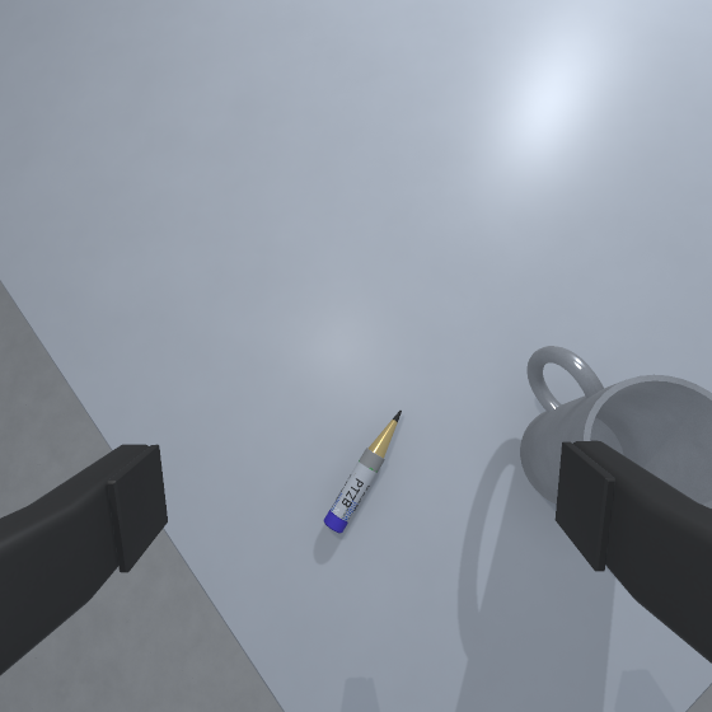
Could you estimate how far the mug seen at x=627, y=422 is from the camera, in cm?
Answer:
27.0 cm.
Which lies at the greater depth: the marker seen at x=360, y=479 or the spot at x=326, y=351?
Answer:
The spot at x=326, y=351.
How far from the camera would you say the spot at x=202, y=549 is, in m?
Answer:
0.311 m.
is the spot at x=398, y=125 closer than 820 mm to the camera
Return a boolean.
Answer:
True
